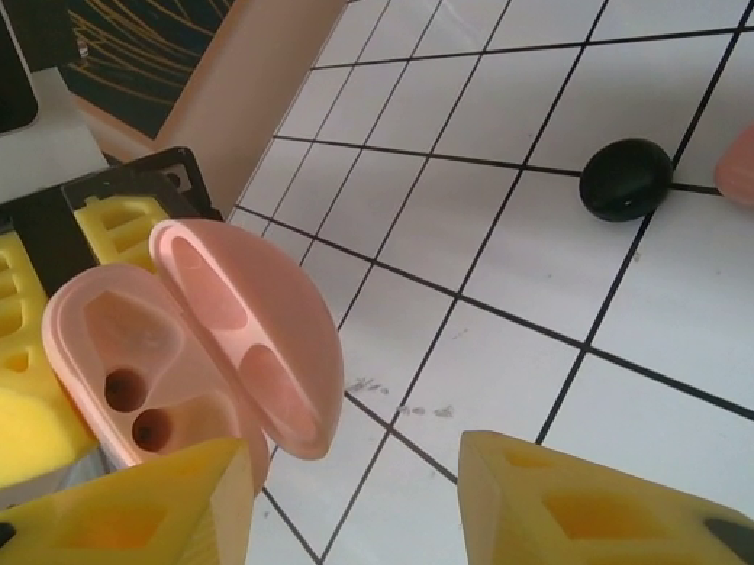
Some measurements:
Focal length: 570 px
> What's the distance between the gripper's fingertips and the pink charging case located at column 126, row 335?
4.6 cm
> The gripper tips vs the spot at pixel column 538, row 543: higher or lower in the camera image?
higher
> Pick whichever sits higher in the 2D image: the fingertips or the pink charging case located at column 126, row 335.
the pink charging case located at column 126, row 335
